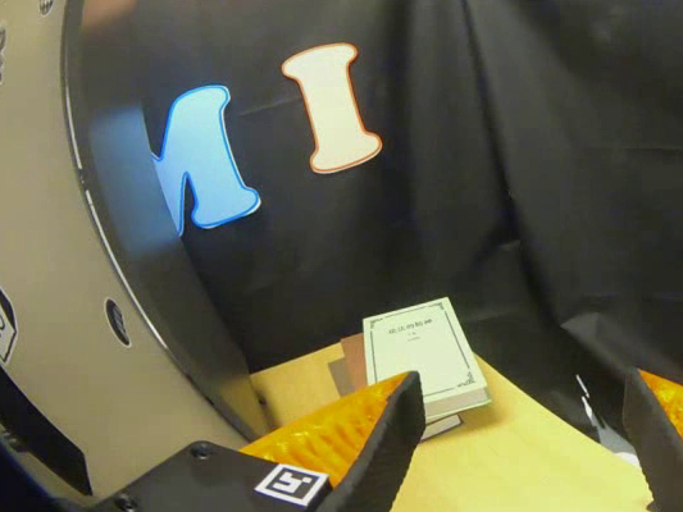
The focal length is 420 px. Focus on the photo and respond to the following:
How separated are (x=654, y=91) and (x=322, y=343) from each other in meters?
0.951

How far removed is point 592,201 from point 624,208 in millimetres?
73

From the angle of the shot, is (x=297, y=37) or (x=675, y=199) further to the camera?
(x=297, y=37)

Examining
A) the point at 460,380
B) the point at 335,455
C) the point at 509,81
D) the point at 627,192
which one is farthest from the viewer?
the point at 509,81

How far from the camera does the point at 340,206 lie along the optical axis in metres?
0.928

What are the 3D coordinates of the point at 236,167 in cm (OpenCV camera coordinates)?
(-22.8, -19.1, 82.0)

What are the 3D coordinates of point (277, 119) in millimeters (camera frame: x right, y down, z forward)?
(-155, -312, 836)

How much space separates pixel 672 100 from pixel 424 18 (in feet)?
1.991

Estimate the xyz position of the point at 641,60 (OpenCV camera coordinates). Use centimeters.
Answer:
(50.5, -40.5, 50.9)

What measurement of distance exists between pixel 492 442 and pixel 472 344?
1.578ft

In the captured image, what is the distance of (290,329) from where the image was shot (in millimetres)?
962

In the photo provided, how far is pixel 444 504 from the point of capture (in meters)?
0.495

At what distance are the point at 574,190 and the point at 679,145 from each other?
255 millimetres

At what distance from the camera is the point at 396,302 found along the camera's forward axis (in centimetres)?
102.1

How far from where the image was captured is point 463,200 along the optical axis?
930mm

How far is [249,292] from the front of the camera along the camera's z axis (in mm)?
906

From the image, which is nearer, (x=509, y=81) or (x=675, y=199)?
(x=675, y=199)

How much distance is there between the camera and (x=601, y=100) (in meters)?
0.610

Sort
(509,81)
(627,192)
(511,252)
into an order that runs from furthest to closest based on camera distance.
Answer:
(511,252) → (509,81) → (627,192)

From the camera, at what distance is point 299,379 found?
874 millimetres

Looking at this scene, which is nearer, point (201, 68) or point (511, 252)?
point (201, 68)

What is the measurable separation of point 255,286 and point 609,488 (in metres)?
0.779

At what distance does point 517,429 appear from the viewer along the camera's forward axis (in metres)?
0.557
